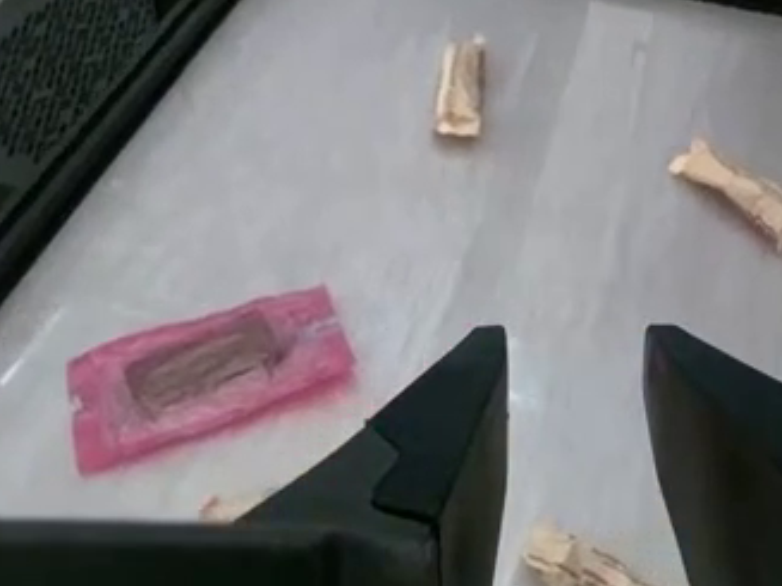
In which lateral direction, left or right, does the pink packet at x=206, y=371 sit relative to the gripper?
left

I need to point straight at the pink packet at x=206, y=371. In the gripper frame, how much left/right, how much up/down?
left by 13.5 cm / down by 10.6 cm

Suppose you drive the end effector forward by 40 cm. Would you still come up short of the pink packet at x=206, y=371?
no

